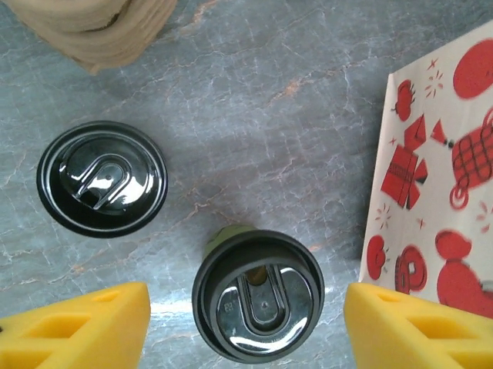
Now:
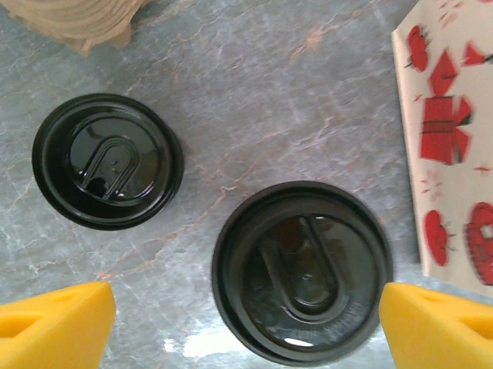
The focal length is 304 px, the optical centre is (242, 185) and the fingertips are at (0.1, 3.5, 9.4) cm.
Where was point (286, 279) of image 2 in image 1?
[250, 305]
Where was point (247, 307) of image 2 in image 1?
[219, 324]
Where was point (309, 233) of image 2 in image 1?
[271, 274]
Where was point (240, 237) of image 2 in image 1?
[221, 273]
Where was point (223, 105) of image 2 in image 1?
[206, 132]
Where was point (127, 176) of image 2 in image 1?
[118, 189]
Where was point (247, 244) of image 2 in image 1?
[227, 282]
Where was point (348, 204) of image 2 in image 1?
[300, 253]
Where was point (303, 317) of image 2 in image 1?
[257, 332]
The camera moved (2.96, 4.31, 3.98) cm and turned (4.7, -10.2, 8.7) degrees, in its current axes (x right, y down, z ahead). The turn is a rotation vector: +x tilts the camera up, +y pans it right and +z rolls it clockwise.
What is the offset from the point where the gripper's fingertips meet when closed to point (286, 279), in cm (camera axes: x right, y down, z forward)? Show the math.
In image 1: (250, 305)
Lens distortion: small
Corrected for the turn = (250, 305) rotated by (-4.7, 10.2, -8.7) degrees = (328, 331)
Disparity in y = 331 - 279 = 52 px
Pixels from centre = 331 - 185 = 146 px
Depth = (focal length · move down - pixels from centre · move ahead) / disparity = (304 · 4.31 - 146 · 3.98) / 52 = (1310.24 - 581.08) / 52 = 729.16 / 52 = 14.0 cm
Right of the camera = (x - centre x) · depth / focal length = (286 - 242) · 14.0 / 304 = 2.0 cm
Down from the camera = (y - centre y) · depth / focal length = (279 - 185) · 14.0 / 304 = 4.3 cm
From the fingertips = (right, down, depth) - fingertips = (2.0, 4.3, 14.0) - (0.1, 3.5, 9.4) = (1.9, 0.8, 4.6) cm
Would the fingertips close on that exact spot? no
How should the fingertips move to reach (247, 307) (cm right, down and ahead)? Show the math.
In image 1: (219, 324)
Lens distortion: small
Corrected for the turn = (219, 324) rotated by (-4.7, 10.2, -8.7) degrees = (298, 355)
Disparity in x = 298 - 247 = 51 px
Pixels from centre = 298 - 242 = 56 px
Depth = (focal length · move right - pixels from centre · move ahead) / disparity = (304 · 2.96 - 56 · 3.98) / 51 = (899.84 - 222.88) / 51 = 676.96 / 51 = 13.3 cm
Right of the camera = (x - centre x) · depth / focal length = (247 - 242) · 13.3 / 304 = 0.2 cm
Down from the camera = (y - centre y) · depth / focal length = (307 - 185) · 13.3 / 304 = 5.3 cm
From the fingertips = (right, down, depth) - fingertips = (0.2, 5.3, 13.3) - (0.1, 3.5, 9.4) = (0.1, 1.8, 3.9) cm
Would the fingertips close on that exact spot? no
